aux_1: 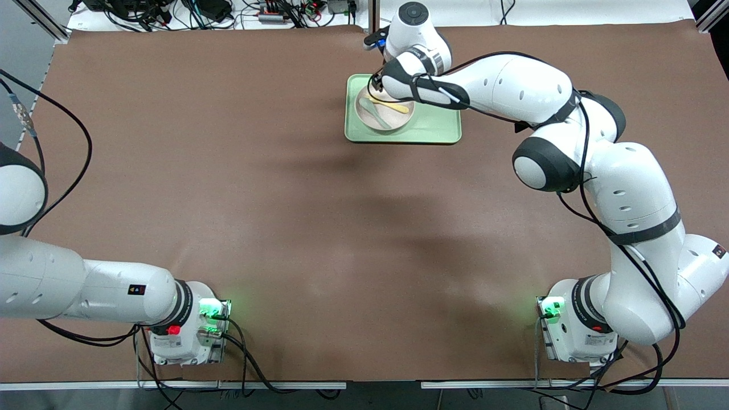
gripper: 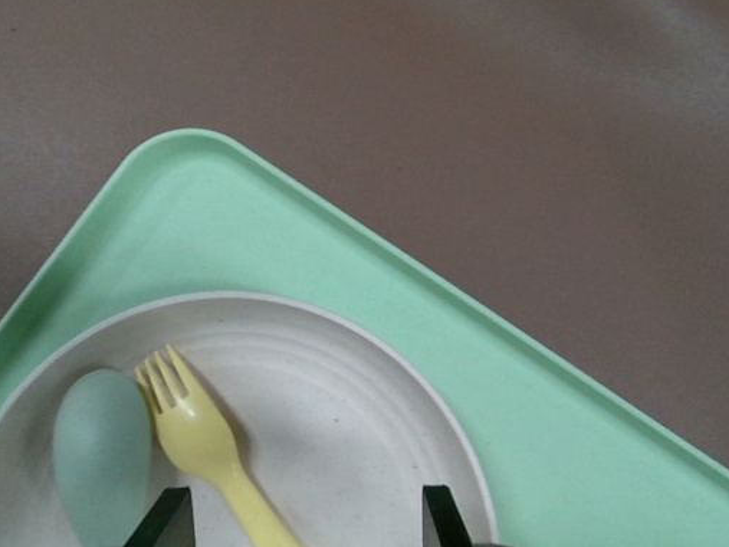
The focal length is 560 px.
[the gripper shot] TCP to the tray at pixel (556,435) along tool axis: 67 millimetres
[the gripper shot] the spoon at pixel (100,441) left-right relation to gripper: Left
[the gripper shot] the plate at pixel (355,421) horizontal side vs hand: Right
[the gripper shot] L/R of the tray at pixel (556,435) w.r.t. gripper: Right
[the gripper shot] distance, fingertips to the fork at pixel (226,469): 59 millimetres
